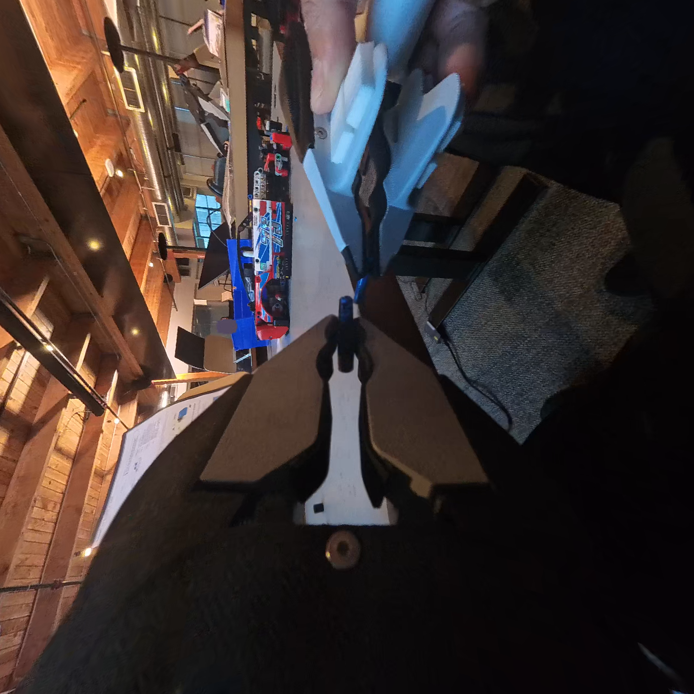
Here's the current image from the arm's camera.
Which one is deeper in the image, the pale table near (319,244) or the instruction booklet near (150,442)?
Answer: the instruction booklet
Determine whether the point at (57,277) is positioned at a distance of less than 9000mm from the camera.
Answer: yes
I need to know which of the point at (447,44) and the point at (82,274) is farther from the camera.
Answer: the point at (82,274)
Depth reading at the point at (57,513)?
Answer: 4276mm
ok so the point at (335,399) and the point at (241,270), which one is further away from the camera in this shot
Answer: the point at (241,270)
